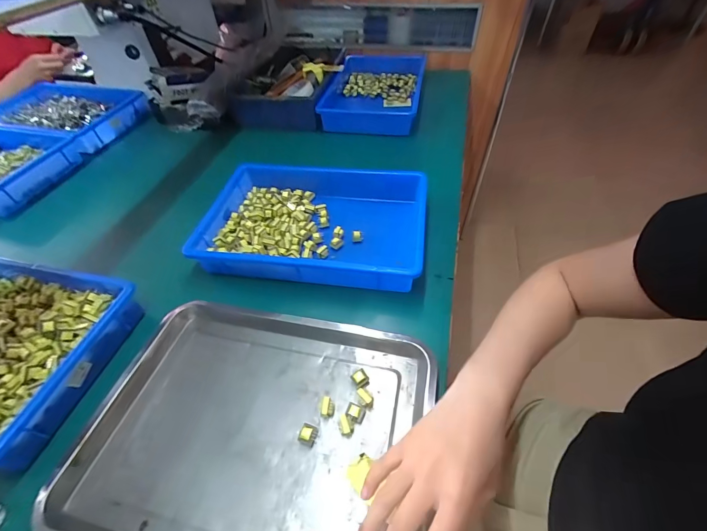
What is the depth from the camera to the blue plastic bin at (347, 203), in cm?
56.5
